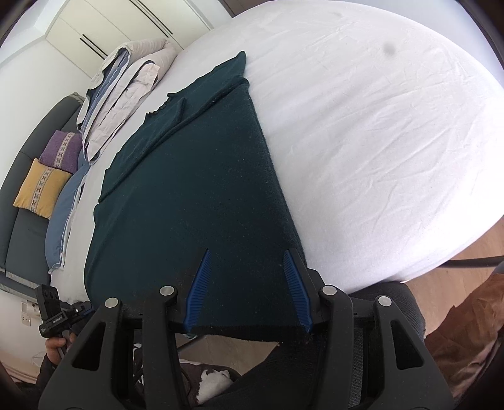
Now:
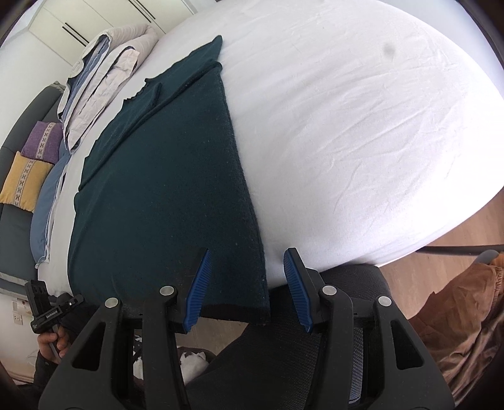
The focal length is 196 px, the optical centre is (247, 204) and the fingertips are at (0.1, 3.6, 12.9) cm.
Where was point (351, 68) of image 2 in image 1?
[379, 86]
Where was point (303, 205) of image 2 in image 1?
[343, 225]
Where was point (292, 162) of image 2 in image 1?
[331, 184]
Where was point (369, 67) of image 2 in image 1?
[396, 85]
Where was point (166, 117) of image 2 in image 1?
[193, 130]
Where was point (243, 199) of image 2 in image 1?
[286, 221]
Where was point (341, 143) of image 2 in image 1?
[377, 163]
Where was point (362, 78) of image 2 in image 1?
[391, 96]
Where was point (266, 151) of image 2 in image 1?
[304, 172]
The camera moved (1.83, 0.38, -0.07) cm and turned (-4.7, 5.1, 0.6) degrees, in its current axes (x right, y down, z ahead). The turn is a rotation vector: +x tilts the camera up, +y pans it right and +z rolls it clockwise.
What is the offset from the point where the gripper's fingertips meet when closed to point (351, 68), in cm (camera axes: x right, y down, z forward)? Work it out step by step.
Same point in image 1: (379, 86)
Lens distortion: too large to triangulate
Depth: about 15.3 cm
Right of the camera: about 11.5 cm
Down from the camera: about -15.0 cm
From the fingertips = (right, down, depth) - fingertips = (11.5, -15.0, 15.3) - (0.1, 3.6, 12.9) = (11.4, -18.6, 2.4) cm
Would closing now pinch that exact spot? no
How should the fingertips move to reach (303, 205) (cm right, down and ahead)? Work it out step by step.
Same point in image 1: (343, 225)
Lens distortion: too large to triangulate
Depth: about 13.7 cm
Right of the camera = (x - centre x) * depth / focal length = (303 - 247) * 13.7 / 196 = 3.9 cm
Down from the camera = (y - centre y) * depth / focal length = (205 - 204) * 13.7 / 196 = 0.1 cm
From the fingertips = (right, down, depth) - fingertips = (3.9, 0.1, 13.7) - (0.1, 3.6, 12.9) = (3.8, -3.5, 0.8) cm
Would closing now pinch that exact spot? no
